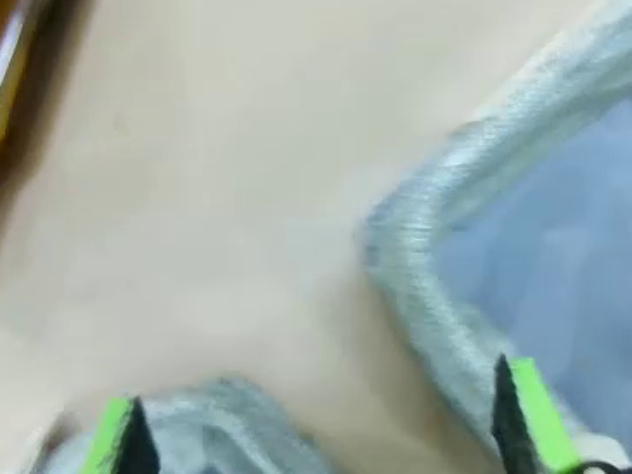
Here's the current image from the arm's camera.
So which is further, the surface at column 130, row 454 or the table @ column 250, row 147?
Answer:
The table @ column 250, row 147
which is deeper the surface at column 135, row 132 or the surface at column 485, row 386
Answer:
The surface at column 135, row 132
What's the range from the camera to the surface at column 442, row 279 (centimetres)?
Answer:
29.1 centimeters
For this image, determine the depth of the surface at column 231, row 90. (in centimetres)
Answer:
31.7 centimeters
For this image, determine the depth of the surface at column 205, row 239. (in centimetres)
Answer:
30.9 centimeters
How much distance separates the camera from the surface at column 451, row 443 (centimetres)?
Answer:
28.9 centimeters
